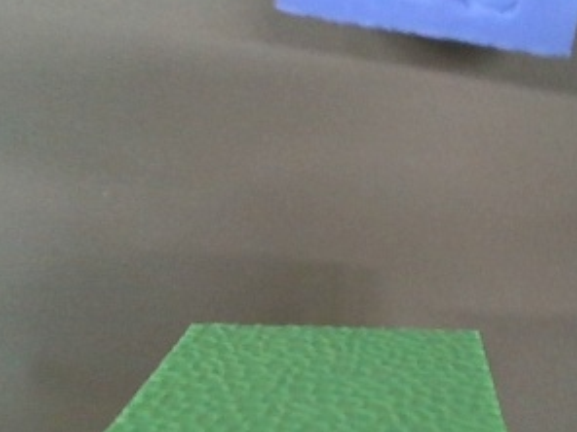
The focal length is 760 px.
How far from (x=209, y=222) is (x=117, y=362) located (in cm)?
6.4

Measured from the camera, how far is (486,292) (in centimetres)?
21.9

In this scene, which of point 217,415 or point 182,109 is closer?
point 217,415

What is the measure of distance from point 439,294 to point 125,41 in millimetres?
117

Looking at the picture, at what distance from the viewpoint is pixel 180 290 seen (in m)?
0.246

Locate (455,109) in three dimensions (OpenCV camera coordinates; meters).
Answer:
(0.046, -0.029, 0.205)

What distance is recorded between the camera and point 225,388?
135mm

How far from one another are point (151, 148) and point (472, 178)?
9.5 cm

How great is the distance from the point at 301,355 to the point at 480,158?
8.7 centimetres

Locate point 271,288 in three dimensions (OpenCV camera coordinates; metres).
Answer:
(-0.005, 0.023, 0.237)

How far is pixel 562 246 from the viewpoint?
0.210 m

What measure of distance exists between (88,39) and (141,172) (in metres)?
0.041

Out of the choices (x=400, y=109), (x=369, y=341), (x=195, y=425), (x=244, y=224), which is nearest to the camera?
(x=195, y=425)

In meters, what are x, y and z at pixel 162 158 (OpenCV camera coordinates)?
(-0.037, -0.017, 0.231)

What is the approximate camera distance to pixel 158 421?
0.122 meters

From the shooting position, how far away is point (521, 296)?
21.7 centimetres

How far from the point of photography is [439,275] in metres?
0.221

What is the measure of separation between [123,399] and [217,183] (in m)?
0.089

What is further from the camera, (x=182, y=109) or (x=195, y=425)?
(x=182, y=109)

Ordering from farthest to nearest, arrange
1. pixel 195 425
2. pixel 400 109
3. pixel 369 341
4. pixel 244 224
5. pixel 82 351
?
pixel 82 351, pixel 244 224, pixel 400 109, pixel 369 341, pixel 195 425

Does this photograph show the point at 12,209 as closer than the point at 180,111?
No

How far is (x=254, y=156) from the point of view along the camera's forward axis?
22.4cm

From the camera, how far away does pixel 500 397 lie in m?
0.230
